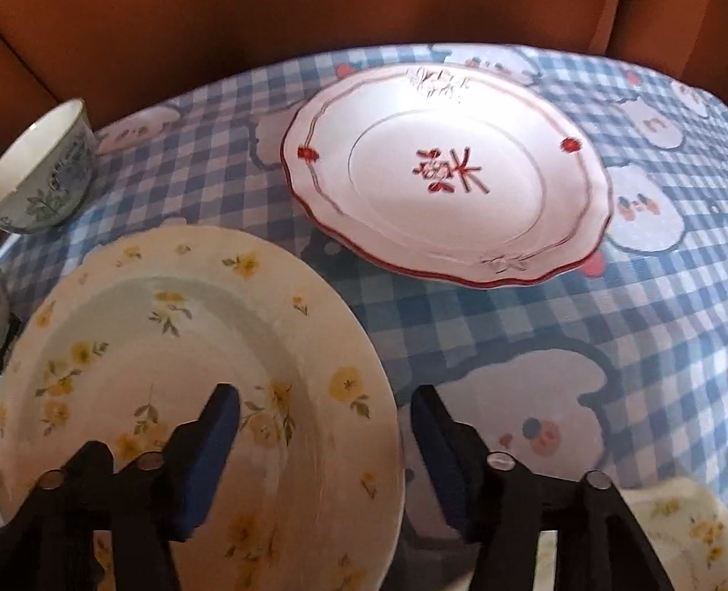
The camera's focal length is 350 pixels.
measured depth of point (185, 141) = 0.229 metres
distance from point (504, 494) to point (185, 141) = 0.286 metres
point (251, 438) / point (425, 531) distance = 0.077 metres
estimated depth of point (257, 221) = 0.185 metres
further back: point (504, 494) or point (476, 311) = Point (476, 311)
estimated 3D distance, point (476, 311) to point (381, 9) = 0.279 metres
